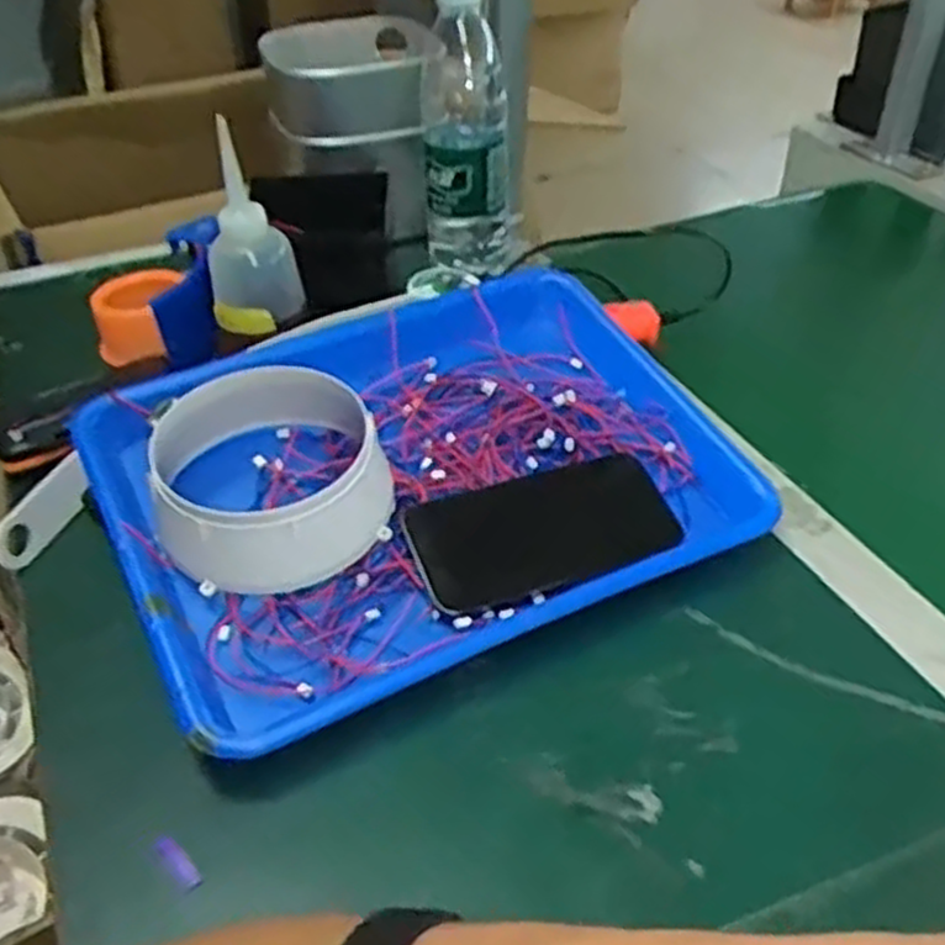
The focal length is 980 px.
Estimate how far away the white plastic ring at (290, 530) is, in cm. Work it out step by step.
Opposite edges: (148, 480), (393, 480)
True size across the line of sight ≈ 13.5 cm
Apparent size = 393 − 148 = 245 px
Distance = focal length × true size / apparent size = 980 × 13.5 / 245 = 54.0 cm
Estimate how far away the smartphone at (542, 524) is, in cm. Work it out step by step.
Opposite edges: (419, 572), (664, 498)
True size across the line of sight ≈ 14.0 cm
Apparent size = √((664 − 419)² + (572 − 498)²) = 256 px
Distance = focal length × true size / apparent size = 980 × 14.0 / 256 = 53.6 cm
